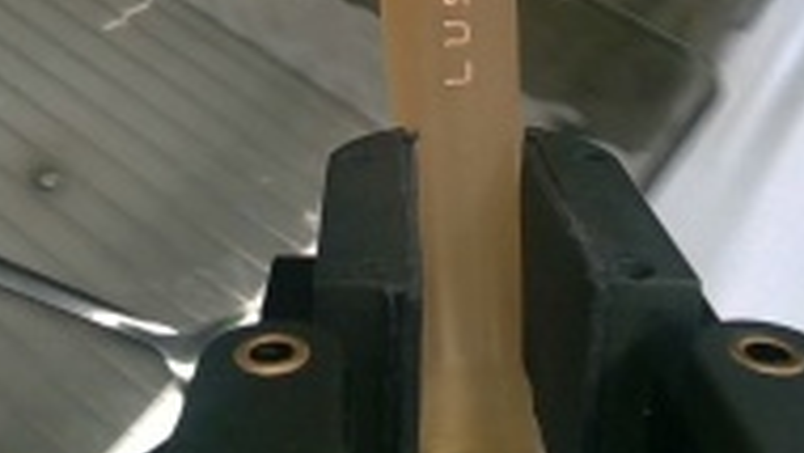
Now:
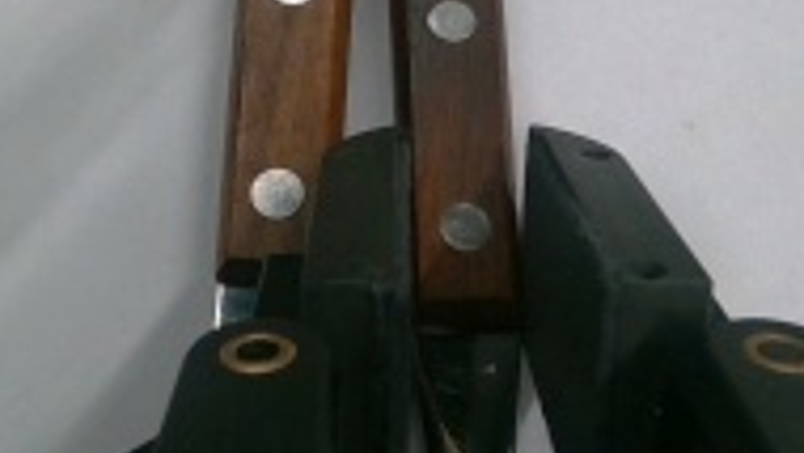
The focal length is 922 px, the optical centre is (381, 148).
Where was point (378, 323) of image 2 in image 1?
on the gripper
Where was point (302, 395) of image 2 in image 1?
on the gripper
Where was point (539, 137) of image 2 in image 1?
on the gripper
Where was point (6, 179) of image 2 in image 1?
out of view
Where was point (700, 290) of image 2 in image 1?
on the gripper
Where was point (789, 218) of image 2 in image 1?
out of view
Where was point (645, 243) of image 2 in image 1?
on the gripper
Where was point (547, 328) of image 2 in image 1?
on the gripper
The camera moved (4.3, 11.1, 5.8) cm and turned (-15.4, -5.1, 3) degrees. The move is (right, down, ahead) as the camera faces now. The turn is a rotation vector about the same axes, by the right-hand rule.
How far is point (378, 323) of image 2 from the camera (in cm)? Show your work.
In image 1: it moves with the camera, so can't triangulate
Depth ≈ 7.4 cm
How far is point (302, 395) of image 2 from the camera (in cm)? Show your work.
In image 1: it moves with the camera, so can't triangulate
Depth ≈ 6.4 cm
